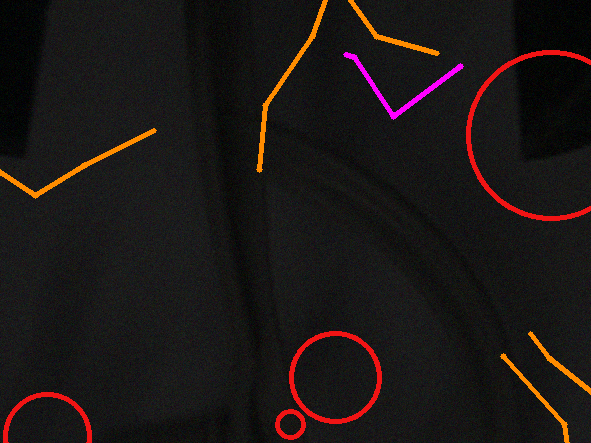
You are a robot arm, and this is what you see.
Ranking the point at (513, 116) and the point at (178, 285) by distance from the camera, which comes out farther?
The point at (178, 285)

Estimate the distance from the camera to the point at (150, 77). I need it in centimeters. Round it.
About 15 centimetres

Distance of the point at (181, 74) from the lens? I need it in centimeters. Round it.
About 14 centimetres

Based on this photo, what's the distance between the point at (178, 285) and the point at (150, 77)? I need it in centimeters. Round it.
About 5 centimetres

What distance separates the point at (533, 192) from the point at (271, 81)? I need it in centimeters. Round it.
About 5 centimetres

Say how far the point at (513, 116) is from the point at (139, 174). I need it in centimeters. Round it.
About 8 centimetres

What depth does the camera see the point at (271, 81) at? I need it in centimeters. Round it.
About 14 centimetres

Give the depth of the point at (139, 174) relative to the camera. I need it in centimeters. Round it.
About 16 centimetres

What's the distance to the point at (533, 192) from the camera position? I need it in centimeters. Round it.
About 14 centimetres

